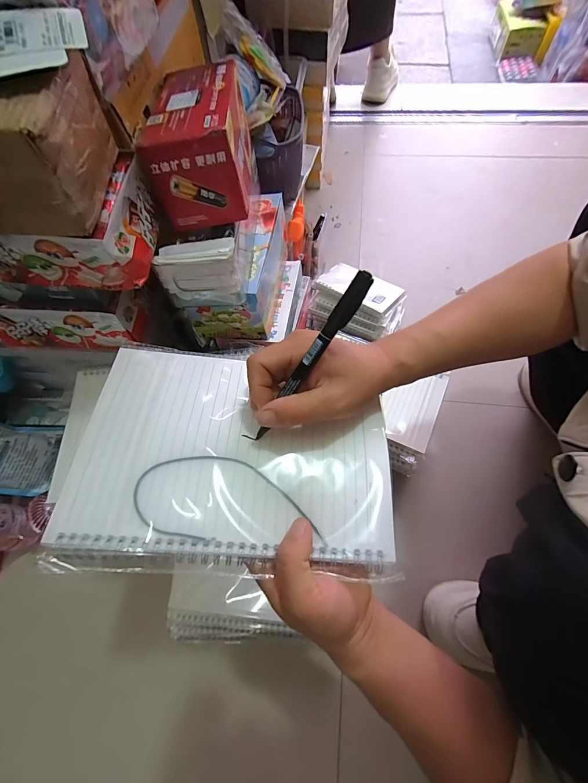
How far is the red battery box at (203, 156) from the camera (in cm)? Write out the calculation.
Endpoints: (196, 66), (196, 230)
Actual span: about 19.1 cm
Span in pixels = 230 - 66 = 164 px
Focal length: about 330 px
Distance from the camera = focal length * actual span / span in pixels = 330 * 19.1 / 164 = 38.4 cm
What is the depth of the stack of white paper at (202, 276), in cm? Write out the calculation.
Endpoints: (153, 267), (239, 267)
Actual span: about 10.4 cm
Span in pixels = 239 - 153 = 86 px
Distance from the camera = focal length * actual span / span in pixels = 330 * 10.4 / 86 = 39.9 cm
